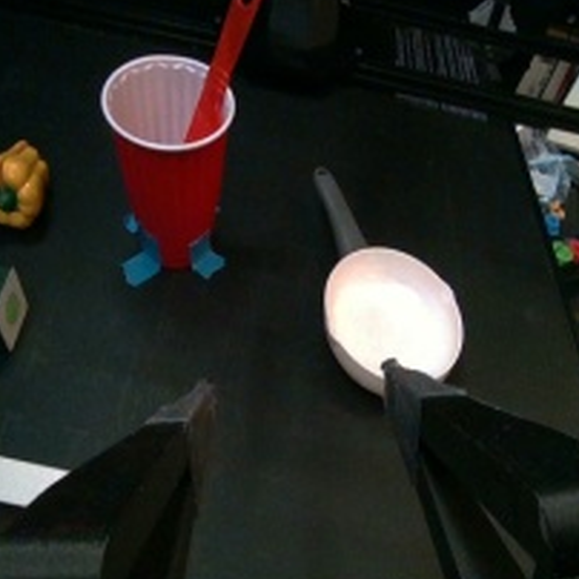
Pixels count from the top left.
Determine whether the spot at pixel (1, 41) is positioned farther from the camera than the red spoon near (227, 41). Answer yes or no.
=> Yes
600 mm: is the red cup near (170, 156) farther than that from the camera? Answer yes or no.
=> No
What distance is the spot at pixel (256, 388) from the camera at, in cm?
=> 36.4 cm
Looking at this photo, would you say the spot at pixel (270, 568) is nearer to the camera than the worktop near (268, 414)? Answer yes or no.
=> Yes
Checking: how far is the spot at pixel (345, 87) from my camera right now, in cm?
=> 64.8 cm
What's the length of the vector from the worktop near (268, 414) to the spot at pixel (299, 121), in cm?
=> 32.9 cm
